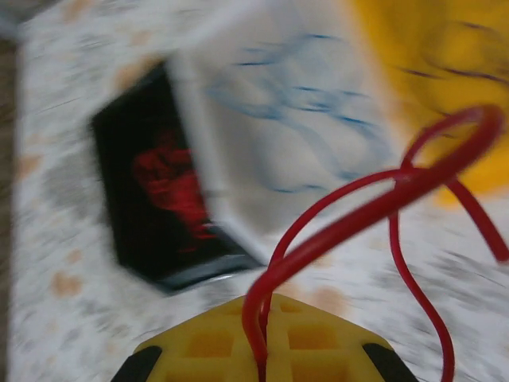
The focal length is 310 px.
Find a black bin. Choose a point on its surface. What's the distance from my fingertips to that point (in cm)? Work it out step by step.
Where the fingertips would meet: pixel (260, 309), depth ≈ 9.3 cm
Black bin: pixel (191, 267), depth ≈ 26.4 cm
Ahead = object depth - fingertip depth = 26.4 - 9.3 = 17.1 cm
Right of the fingertips ≈ -5.7 cm
Down from the fingertips ≈ 2.9 cm
Straight-line distance = √(ahead² + right² + down²) = √(17.1² + (-5.7)² + 2.9²) = 18.3 cm
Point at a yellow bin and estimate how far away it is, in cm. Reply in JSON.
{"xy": [413, 48], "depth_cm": 21.5}
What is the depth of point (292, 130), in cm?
26.5
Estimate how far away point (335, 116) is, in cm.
24.7
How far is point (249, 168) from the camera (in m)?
0.25
